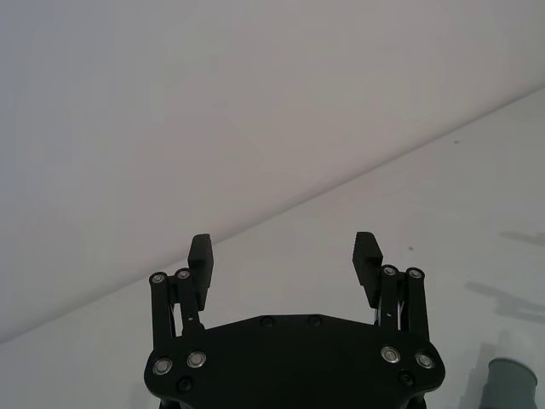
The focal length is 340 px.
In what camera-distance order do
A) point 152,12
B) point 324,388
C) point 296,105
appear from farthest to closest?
point 296,105 → point 152,12 → point 324,388

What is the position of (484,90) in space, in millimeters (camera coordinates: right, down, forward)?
(389, -211, 608)

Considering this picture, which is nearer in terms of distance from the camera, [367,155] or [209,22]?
[209,22]

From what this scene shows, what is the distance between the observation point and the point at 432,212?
0.431 m

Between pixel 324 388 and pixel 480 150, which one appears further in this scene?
pixel 480 150

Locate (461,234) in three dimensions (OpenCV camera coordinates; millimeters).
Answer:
(220, 33, 386)

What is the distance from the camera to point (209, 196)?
45.7 centimetres

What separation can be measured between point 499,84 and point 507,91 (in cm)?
3.7

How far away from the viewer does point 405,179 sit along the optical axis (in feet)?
1.691

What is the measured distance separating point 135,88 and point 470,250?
40.0cm

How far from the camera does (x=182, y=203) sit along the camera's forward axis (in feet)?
1.457

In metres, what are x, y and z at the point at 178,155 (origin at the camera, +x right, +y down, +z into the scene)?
(-0.115, -0.062, 0.411)

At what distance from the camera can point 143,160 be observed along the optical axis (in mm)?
392

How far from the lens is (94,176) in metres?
0.377

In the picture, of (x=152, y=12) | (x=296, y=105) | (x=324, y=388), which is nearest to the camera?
(x=324, y=388)

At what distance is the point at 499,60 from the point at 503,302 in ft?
1.607

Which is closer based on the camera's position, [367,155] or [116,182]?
[116,182]

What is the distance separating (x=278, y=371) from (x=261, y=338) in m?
0.012

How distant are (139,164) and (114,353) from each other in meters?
0.215

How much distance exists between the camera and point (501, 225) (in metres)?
0.383

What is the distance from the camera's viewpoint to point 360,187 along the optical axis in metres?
0.529

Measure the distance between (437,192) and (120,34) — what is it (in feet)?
1.420

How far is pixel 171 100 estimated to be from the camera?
1.239 feet
